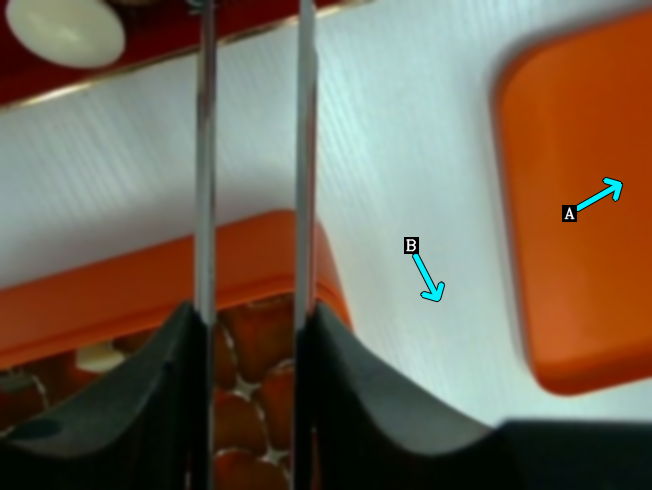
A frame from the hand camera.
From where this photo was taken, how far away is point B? around 29.3 cm
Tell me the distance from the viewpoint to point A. around 27.2 cm
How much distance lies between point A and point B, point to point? around 9.4 cm
